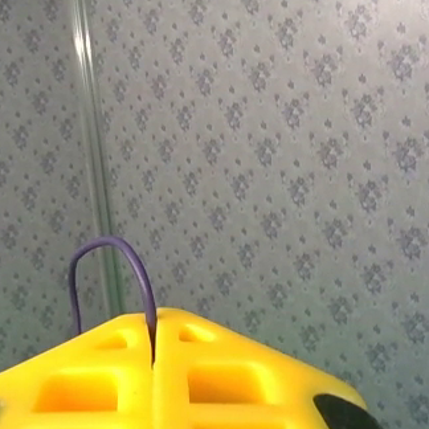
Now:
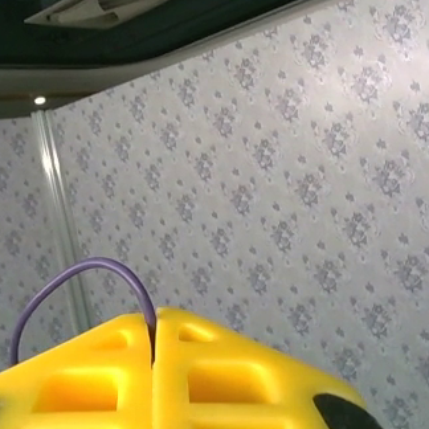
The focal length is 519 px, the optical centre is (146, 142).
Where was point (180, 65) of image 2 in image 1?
out of view
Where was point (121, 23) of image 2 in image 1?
out of view
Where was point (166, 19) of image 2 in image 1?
out of view
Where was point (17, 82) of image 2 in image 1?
out of view
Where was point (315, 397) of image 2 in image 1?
on the gripper
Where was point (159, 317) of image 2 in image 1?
on the gripper
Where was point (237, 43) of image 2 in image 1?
out of view
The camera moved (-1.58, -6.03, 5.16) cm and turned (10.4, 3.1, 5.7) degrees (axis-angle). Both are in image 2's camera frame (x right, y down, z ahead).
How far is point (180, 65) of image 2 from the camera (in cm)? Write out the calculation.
In image 1: out of view, so can't triangulate
Depth ≈ 89.8 cm
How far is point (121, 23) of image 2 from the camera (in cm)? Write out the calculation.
In image 1: out of view, so can't triangulate
Depth ≈ 424.2 cm
